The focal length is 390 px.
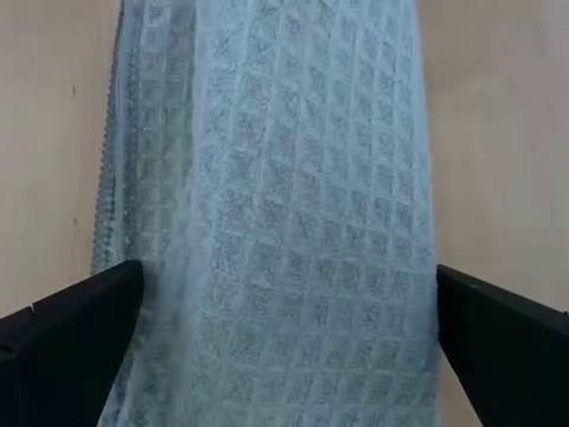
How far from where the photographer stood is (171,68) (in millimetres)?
108

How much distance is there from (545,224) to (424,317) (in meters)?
0.051

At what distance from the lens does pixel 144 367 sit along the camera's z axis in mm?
97

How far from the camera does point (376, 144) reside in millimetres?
101

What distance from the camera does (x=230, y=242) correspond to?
0.264 feet

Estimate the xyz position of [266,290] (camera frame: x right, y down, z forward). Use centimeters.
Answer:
(-0.4, 1.7, 8.3)

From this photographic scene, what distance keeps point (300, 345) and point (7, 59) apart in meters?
0.153

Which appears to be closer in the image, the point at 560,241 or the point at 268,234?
the point at 268,234

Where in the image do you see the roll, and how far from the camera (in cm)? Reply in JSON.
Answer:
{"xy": [272, 178], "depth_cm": 8.5}

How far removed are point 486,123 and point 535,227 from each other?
0.035 meters

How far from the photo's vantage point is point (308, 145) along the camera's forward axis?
90 millimetres

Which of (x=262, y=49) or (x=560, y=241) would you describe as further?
(x=560, y=241)

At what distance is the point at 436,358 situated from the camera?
10.9 cm

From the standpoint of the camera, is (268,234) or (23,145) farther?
(23,145)

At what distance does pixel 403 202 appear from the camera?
0.343ft

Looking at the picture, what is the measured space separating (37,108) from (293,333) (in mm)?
126

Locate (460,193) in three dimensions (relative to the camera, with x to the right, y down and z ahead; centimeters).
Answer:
(5.5, -0.6, 12.5)

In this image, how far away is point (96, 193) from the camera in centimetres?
12.9
